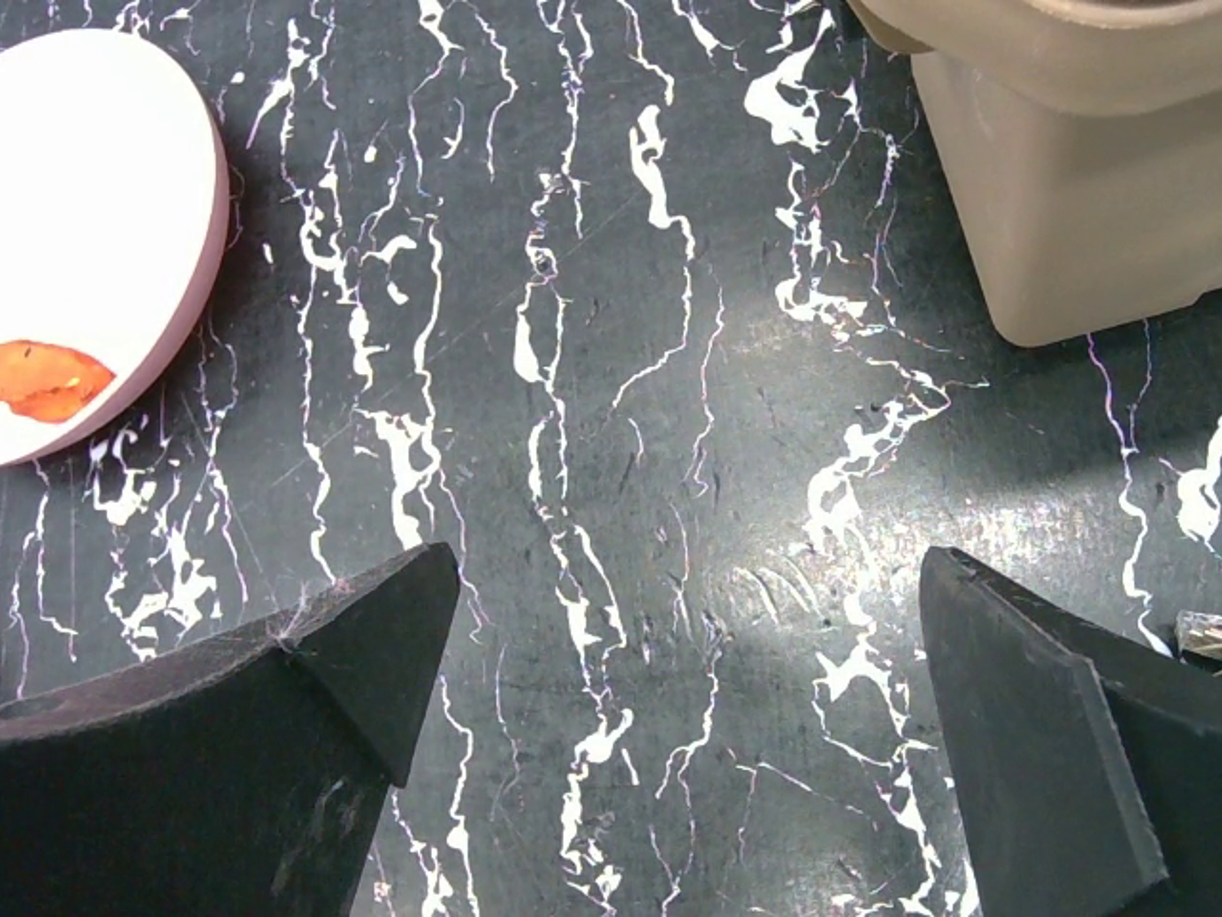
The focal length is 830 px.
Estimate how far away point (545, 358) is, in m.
0.301
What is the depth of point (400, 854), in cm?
27.3
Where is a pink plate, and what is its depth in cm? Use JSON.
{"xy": [65, 144], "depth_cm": 37.4}
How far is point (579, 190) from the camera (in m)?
0.314
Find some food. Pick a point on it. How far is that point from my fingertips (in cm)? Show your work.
Where the fingertips would meet: at (679, 565), depth ≈ 14.9 cm
Food: at (39, 377), depth ≈ 33.2 cm
Ahead = object depth - fingertip depth = 33.2 - 14.9 = 18.3 cm
Right of the fingertips ≈ -27.0 cm
Down from the fingertips ≈ -5.4 cm
Distance = √(ahead² + right² + down²) = √(18.3² + (-27.0)² + (-5.4)²) = 33.1 cm
